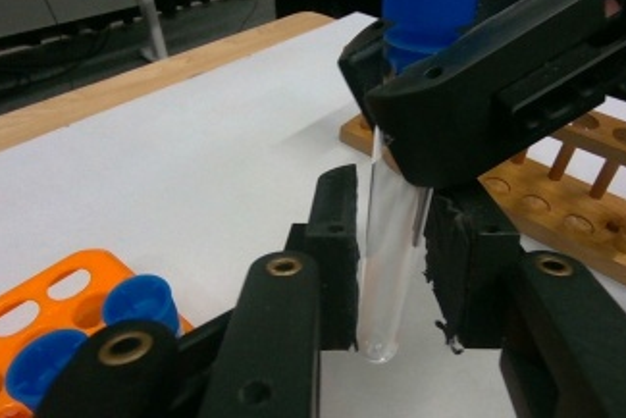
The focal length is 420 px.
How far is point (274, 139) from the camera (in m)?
0.360
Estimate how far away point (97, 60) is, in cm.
175.5
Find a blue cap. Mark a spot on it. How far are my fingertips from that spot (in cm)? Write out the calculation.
Where the fingertips would meet: pixel (390, 215), depth ≈ 11.4 cm
Blue cap: pixel (139, 297), depth ≈ 10.6 cm
Forward = object depth - fingertip depth = 10.6 - 11.4 = -0.8 cm
Right of the fingertips ≈ -6.5 cm
Down from the fingertips ≈ 2.1 cm
Distance = sqrt(forward^2 + right^2 + down^2) = sqrt((-0.8)^2 + (-6.5)^2 + 2.1^2) = 6.9 cm
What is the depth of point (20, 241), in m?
0.264
